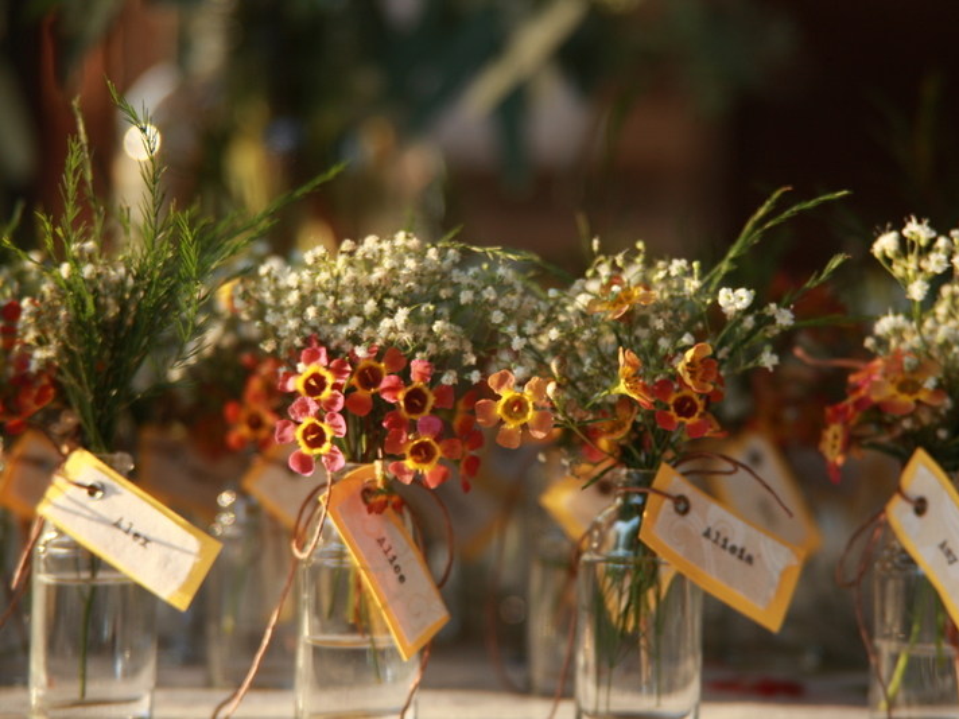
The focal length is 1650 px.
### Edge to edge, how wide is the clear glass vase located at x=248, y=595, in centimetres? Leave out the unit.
2.5

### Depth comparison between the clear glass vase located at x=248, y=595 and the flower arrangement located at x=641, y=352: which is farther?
clear glass vase

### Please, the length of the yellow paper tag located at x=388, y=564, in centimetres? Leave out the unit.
4.3

